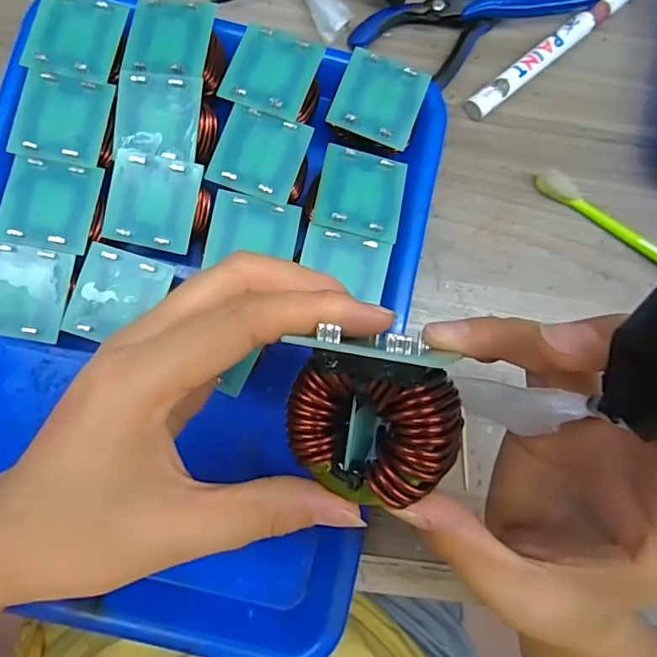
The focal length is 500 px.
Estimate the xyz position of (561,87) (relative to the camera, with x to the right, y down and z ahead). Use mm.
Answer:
(154, -163, 331)

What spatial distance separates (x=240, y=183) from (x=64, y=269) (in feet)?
0.322

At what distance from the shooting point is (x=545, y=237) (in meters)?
0.320

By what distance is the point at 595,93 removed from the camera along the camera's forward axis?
0.332m

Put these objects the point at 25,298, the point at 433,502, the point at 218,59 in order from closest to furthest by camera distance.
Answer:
the point at 433,502, the point at 25,298, the point at 218,59

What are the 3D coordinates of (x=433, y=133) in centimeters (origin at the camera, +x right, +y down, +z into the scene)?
(6.0, -11.5, 28.3)

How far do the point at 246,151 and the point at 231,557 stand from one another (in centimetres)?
22.1

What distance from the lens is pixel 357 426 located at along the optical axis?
0.467 feet

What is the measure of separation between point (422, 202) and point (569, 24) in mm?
164

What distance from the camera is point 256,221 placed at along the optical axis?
0.251 m

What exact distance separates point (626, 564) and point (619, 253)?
238mm

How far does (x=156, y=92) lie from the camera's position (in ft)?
0.788

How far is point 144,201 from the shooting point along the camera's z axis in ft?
0.798

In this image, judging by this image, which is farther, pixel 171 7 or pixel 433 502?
pixel 171 7

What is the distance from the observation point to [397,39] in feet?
1.030

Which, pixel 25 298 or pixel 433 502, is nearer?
pixel 433 502

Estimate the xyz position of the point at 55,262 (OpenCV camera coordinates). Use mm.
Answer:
(-137, -34, 237)

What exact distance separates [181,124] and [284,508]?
0.641 ft

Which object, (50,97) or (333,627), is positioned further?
(333,627)

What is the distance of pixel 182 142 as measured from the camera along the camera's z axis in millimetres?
246

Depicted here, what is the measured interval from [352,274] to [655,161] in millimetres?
232

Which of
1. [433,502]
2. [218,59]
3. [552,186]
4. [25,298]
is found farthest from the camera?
[552,186]

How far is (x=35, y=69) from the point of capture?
234 mm
